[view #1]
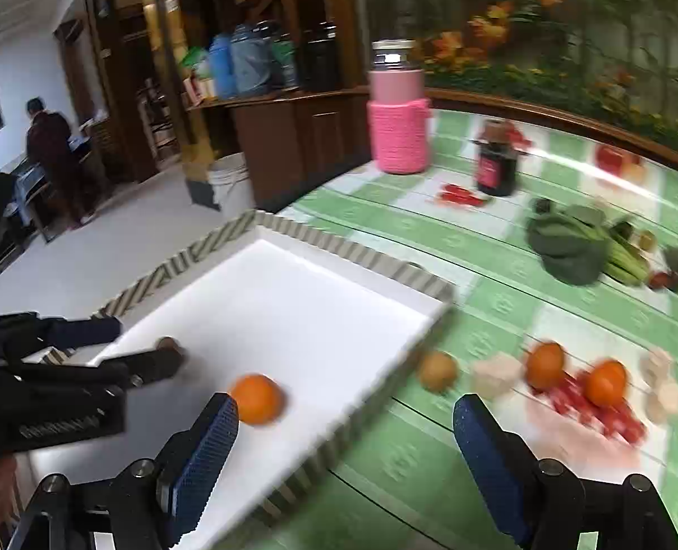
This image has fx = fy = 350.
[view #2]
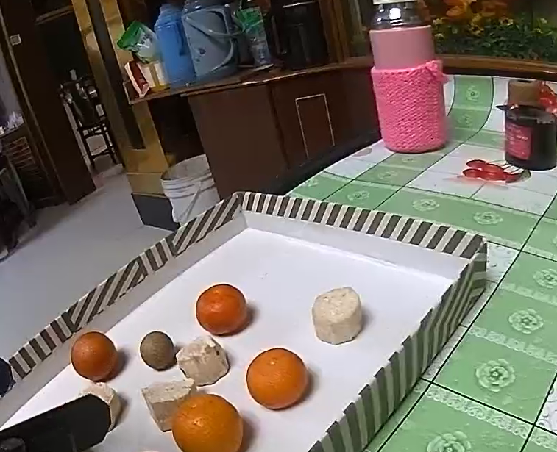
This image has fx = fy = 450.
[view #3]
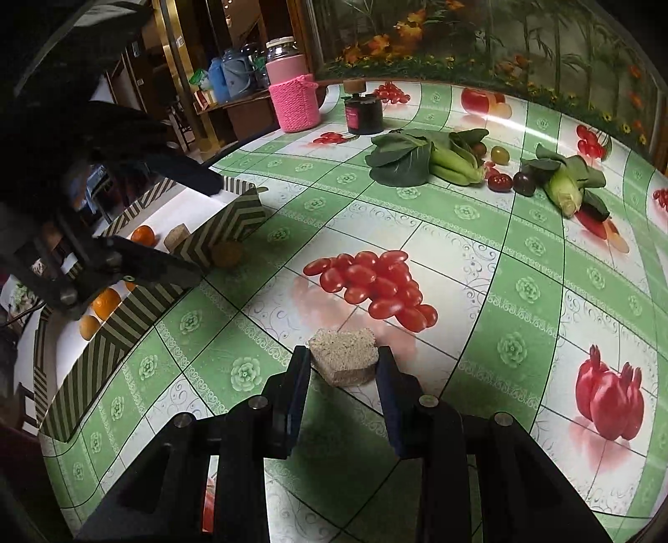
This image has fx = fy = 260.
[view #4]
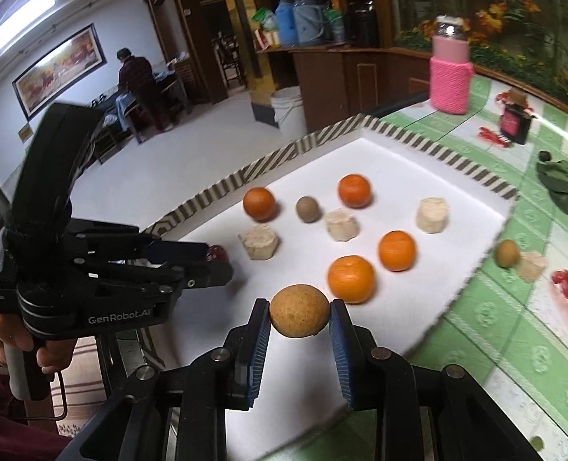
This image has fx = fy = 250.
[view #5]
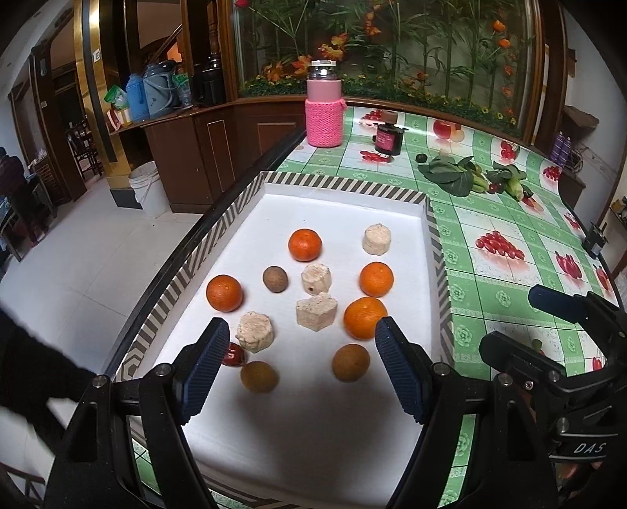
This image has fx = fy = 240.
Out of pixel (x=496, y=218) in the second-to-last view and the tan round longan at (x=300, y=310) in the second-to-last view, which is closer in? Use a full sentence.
I'd say the tan round longan at (x=300, y=310) in the second-to-last view.
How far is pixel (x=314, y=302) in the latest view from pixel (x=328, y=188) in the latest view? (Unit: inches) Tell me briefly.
Estimated: 6.7 inches.
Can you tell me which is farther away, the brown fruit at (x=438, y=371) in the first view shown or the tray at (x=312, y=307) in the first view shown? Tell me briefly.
The farther one is the tray.
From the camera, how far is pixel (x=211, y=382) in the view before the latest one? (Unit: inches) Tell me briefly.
2.4 inches.
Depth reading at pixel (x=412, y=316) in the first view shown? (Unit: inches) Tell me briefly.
Roughly 9.7 inches from the viewpoint.
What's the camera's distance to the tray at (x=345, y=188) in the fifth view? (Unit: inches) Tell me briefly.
The depth is 11.6 inches.
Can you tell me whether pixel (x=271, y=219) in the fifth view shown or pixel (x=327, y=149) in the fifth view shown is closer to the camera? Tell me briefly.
That's pixel (x=271, y=219) in the fifth view shown.
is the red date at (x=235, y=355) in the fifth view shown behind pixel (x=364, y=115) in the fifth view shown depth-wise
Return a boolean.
False
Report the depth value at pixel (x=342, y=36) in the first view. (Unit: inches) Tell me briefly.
45.4 inches.
